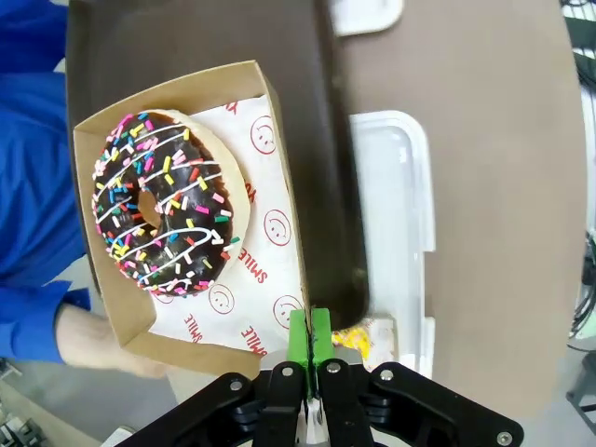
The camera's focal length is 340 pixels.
- the surface at (x=560, y=329) depth value: 40.4cm
- depth at the surface at (x=30, y=353): 28.3cm
- the surface at (x=528, y=13) depth (from camera): 31.2cm
- depth reading for the surface at (x=463, y=38): 35.2cm
